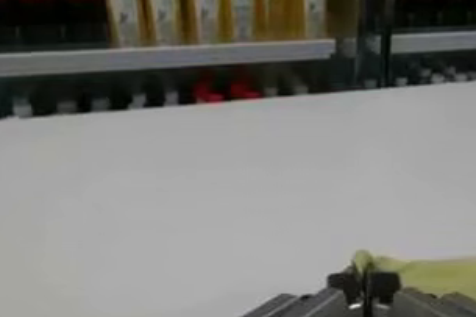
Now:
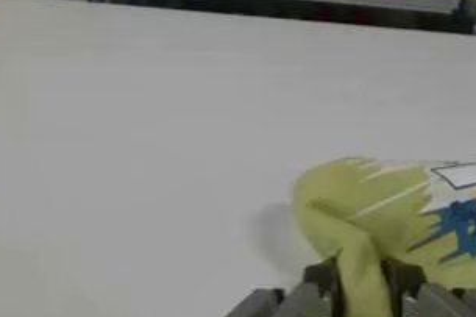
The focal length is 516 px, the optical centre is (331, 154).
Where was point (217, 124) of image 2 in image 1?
[186, 254]
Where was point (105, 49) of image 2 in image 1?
[7, 183]
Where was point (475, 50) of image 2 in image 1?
[394, 105]
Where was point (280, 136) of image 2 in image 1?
[261, 253]
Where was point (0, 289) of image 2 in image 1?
out of view
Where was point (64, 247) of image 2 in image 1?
out of view
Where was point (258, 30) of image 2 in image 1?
[175, 124]
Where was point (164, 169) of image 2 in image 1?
out of view
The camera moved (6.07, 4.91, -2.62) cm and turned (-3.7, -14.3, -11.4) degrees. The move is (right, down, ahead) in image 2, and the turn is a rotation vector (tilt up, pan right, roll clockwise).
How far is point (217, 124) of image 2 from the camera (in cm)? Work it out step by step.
Same point in image 1: (186, 254)
Lens distortion: small
Without the rotation = (186, 254) rotated by (3.7, 14.3, 11.4) degrees = (306, 200)
Parallax in x = 306 - 217 = 89 px
Pixels from centre = 306 - 331 = -25 px
Depth = (focal length * move right - pixels from centre * move ahead) / parallax = (516 * 6.07 - (-25) * (-2.62)) / 89 = (3132.12 - 65.5) / 89 = 3066.62 / 89 = 34.5 cm
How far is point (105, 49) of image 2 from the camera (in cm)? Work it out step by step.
Same point in image 1: (7, 183)
Lens distortion: small
Without the rotation = (7, 183) rotated by (3.7, 14.3, 11.4) degrees = (168, 103)
Parallax in x = 168 - 105 = 63 px
Pixels from centre = 168 - 331 = -163 px
Depth = (focal length * move right - pixels from centre * move ahead) / parallax = (516 * 6.07 - (-163) * (-2.62)) / 63 = (3132.12 - 427.06) / 63 = 2705.06 / 63 = 42.9 cm
